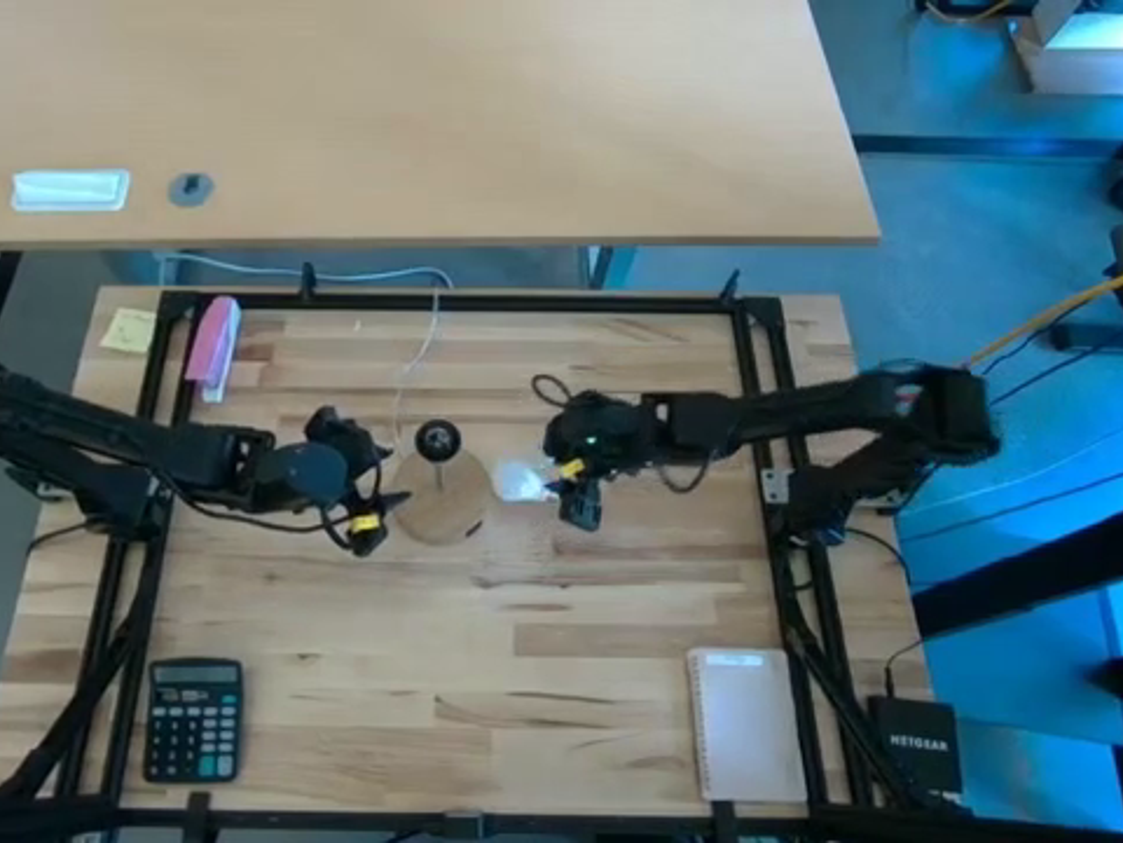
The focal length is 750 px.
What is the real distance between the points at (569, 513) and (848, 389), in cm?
35.1
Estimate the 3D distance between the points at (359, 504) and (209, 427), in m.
0.191
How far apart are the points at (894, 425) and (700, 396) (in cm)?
19.1
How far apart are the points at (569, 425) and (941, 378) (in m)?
0.368
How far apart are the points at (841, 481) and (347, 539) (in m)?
0.572
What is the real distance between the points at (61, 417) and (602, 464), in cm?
59.5
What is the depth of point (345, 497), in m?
0.860
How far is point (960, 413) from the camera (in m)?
0.682
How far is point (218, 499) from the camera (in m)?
0.755
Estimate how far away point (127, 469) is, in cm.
91.1
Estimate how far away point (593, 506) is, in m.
0.940
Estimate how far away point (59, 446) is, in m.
0.830
